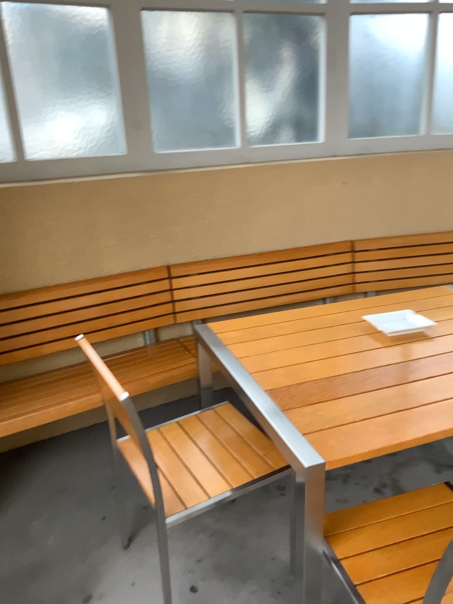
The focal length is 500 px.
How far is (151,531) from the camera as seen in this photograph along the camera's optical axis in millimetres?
1886

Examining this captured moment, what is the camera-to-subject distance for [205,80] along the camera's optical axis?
101 inches

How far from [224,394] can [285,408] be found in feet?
4.21

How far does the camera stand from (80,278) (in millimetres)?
2391

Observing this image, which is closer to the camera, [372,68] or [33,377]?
[33,377]

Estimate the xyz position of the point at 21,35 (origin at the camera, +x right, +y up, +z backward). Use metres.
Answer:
(-0.88, 1.12, -2.15)

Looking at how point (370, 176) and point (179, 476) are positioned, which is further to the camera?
point (370, 176)

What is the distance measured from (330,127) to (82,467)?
221 centimetres

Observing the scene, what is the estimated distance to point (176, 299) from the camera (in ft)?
8.44

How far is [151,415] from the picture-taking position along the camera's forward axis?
102 inches

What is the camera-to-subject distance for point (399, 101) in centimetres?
289

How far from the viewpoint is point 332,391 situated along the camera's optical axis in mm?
1391

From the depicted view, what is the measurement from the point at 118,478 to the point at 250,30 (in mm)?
2266

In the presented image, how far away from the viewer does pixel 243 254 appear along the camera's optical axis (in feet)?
8.95

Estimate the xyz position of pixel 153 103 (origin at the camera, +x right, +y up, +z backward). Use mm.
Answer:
(-364, 966, -2512)

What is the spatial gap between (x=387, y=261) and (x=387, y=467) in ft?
4.04

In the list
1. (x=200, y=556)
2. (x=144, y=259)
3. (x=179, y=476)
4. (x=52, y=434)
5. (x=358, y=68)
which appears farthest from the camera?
(x=358, y=68)

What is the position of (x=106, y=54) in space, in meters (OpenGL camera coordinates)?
(-0.56, 1.13, -2.33)

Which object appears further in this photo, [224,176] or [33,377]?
[224,176]

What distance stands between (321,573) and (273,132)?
7.37 ft

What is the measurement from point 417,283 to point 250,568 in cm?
191

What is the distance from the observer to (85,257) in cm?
238

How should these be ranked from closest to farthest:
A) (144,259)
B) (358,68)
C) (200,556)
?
(200,556) < (144,259) < (358,68)
